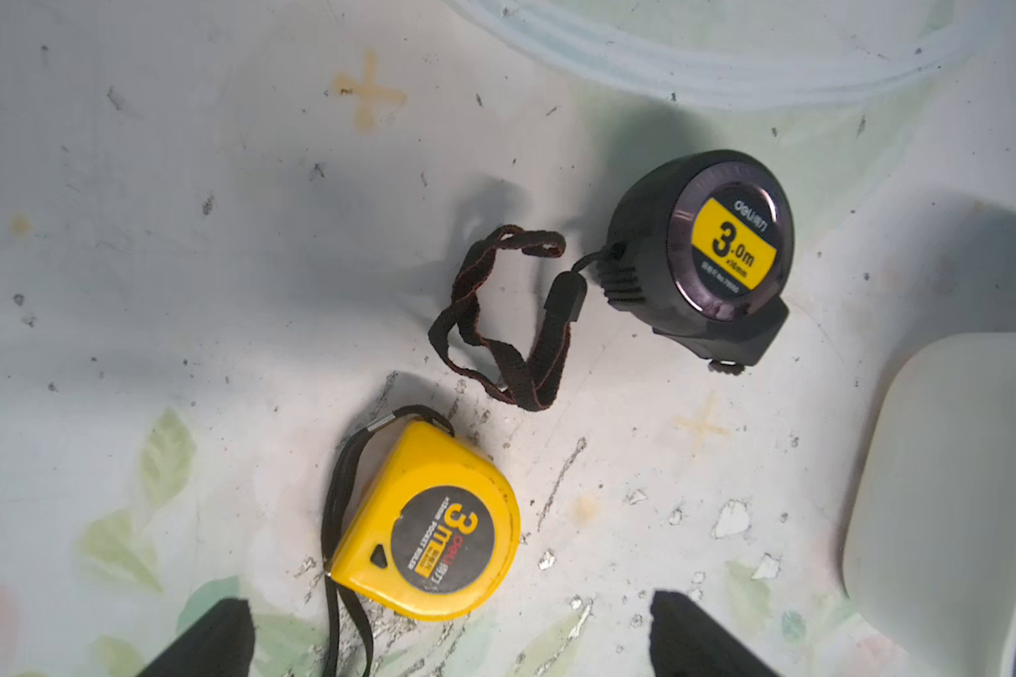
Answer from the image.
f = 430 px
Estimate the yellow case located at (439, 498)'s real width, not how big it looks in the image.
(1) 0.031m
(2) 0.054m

(2) 0.054m

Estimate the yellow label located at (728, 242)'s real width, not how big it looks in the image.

0.016m

